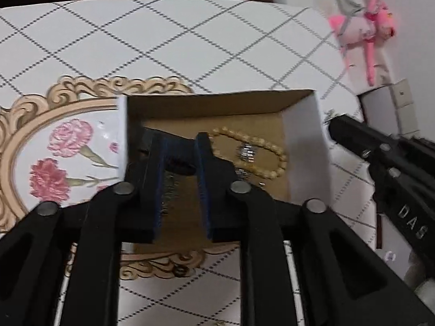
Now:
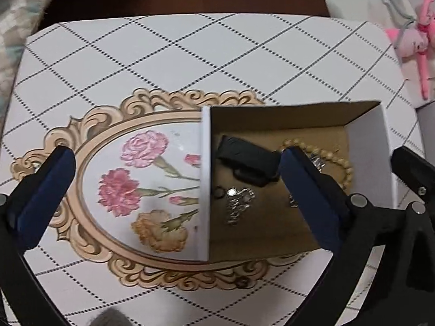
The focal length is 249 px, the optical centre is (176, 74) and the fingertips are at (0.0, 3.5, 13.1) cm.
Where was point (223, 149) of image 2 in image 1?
[141, 138]
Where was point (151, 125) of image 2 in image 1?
[77, 113]
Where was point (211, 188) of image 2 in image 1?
[127, 178]
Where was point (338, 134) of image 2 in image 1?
[273, 121]
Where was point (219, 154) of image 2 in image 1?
[137, 143]
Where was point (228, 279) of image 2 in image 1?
[166, 267]
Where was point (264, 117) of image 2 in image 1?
[187, 105]
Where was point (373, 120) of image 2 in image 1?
[306, 109]
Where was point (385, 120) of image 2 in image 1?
[319, 109]
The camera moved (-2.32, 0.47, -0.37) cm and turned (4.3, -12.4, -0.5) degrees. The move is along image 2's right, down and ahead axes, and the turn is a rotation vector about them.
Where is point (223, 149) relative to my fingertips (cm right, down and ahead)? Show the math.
Same point in image 1: (141, 138)
Lens distortion: too large to triangulate
Estimated depth ~ 18.5 cm
Right of the camera ~ 3.6 cm
Down from the camera ~ 5.8 cm
From the fingertips = (right, down, depth) - fingertips = (3.6, 5.8, 18.5) - (0.0, 3.5, 13.1) = (3.6, 2.3, 5.4) cm
If I closed now, would that point be between the fingertips? no
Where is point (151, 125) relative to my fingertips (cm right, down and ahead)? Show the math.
Same point in image 1: (77, 113)
Lens distortion: too large to triangulate
Estimated depth ~ 25.3 cm
Right of the camera = (x - centre x) * depth / focal length = (151 - 176) * 25.3 / 249 = -2.5 cm
Down from the camera = (y - centre y) * depth / focal length = (125 - 74) * 25.3 / 249 = 5.2 cm
From the fingertips = (right, down, depth) - fingertips = (-2.5, 5.2, 25.3) - (0.0, 3.5, 13.1) = (-2.5, 1.7, 12.2) cm
If I closed now, would that point be between the fingertips? no
